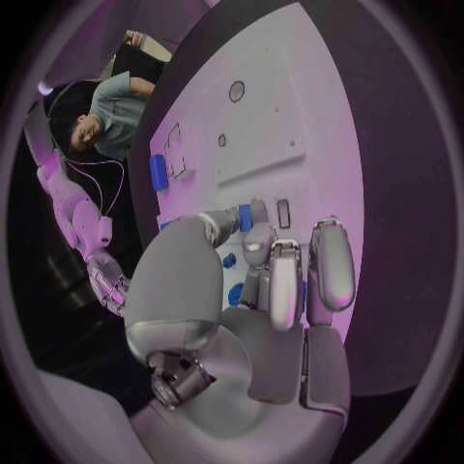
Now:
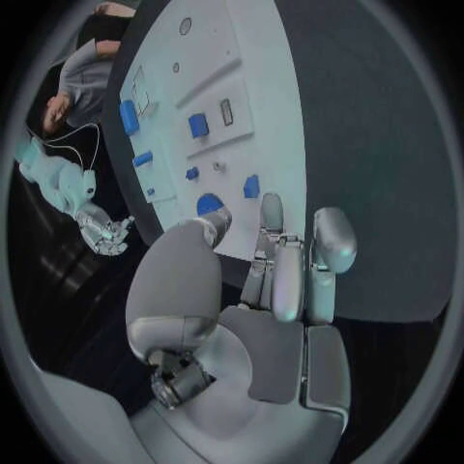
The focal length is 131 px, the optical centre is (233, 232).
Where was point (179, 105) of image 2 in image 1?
[222, 185]
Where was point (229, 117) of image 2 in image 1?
[286, 220]
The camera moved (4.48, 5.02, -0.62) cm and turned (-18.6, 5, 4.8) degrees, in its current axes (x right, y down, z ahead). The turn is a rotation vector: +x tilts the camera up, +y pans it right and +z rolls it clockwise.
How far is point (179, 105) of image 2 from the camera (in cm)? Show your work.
In image 1: (222, 185)
Lens distortion: too large to triangulate
Estimated depth ≈ 14.8 cm
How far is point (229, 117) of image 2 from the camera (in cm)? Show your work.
In image 1: (286, 220)
Lens distortion: too large to triangulate
Estimated depth ≈ 12.6 cm
